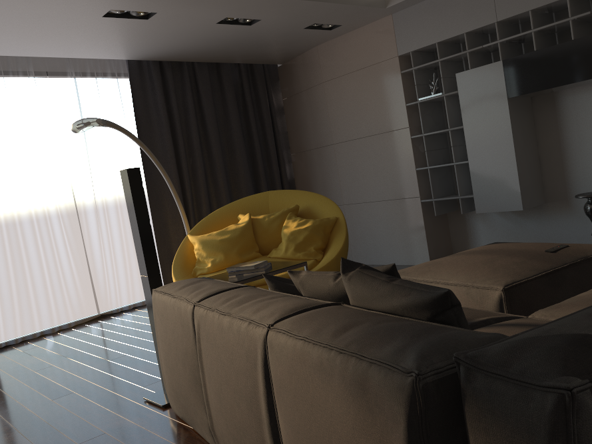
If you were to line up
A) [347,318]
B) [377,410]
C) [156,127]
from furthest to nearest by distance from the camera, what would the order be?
[156,127] → [347,318] → [377,410]

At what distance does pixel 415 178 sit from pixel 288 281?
365cm

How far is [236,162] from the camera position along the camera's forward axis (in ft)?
22.9

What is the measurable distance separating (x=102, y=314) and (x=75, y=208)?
43.7 inches

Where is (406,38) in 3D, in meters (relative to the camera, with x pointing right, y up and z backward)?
(1.06, 1.75, -5.52)

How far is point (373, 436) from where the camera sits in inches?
49.2

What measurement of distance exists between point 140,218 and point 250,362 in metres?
1.61

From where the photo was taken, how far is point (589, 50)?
4.17 metres

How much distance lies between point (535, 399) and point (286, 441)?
934mm

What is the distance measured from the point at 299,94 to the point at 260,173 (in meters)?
1.07

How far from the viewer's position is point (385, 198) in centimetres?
613

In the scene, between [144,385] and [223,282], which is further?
[144,385]

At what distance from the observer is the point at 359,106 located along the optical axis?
6.18 metres

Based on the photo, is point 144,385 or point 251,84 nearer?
point 144,385

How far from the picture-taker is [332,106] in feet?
21.4

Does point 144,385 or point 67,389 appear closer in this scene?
point 144,385

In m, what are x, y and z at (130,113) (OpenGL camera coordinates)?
(-1.77, 1.17, -6.53)

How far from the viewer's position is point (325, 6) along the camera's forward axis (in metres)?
5.06

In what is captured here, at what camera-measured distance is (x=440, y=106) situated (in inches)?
226

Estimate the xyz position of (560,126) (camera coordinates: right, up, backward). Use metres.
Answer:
(2.27, 0.82, -4.84)

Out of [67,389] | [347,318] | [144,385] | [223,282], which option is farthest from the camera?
[67,389]

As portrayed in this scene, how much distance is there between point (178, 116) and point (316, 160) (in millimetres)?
1653

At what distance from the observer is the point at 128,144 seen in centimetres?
644
